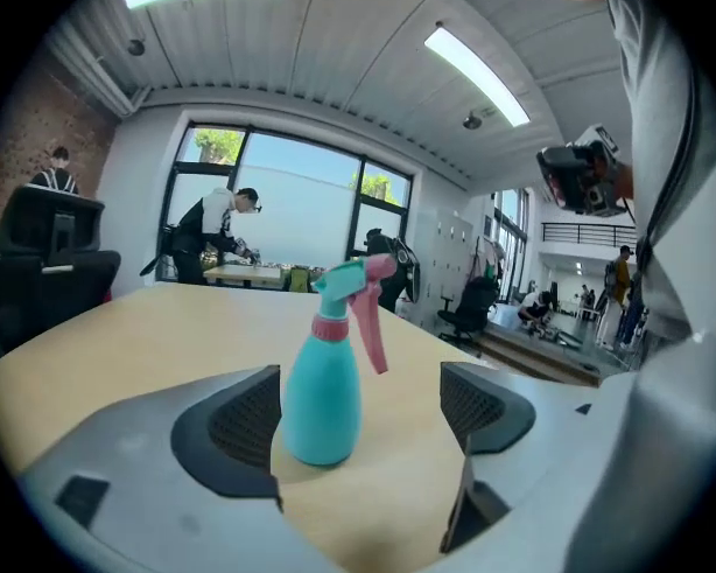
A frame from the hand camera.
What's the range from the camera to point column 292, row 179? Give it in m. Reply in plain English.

Point column 292, row 179 is at a depth of 2.120 m.

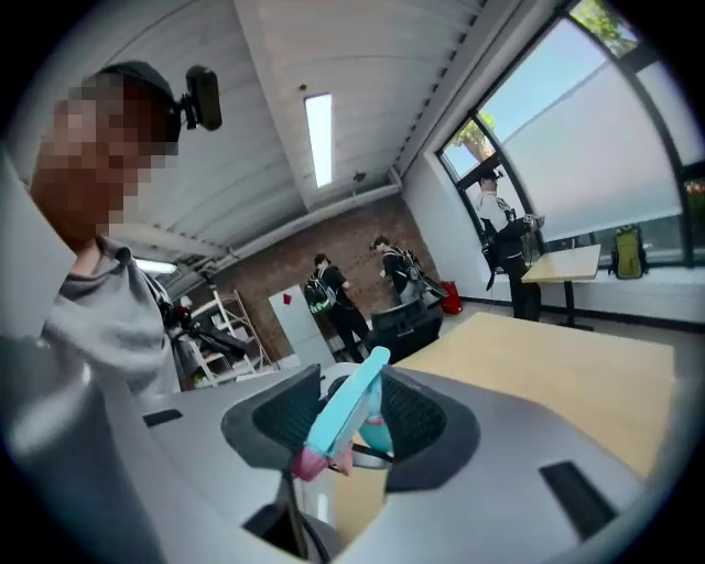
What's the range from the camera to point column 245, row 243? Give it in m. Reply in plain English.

Point column 245, row 243 is at a depth of 3.128 m.

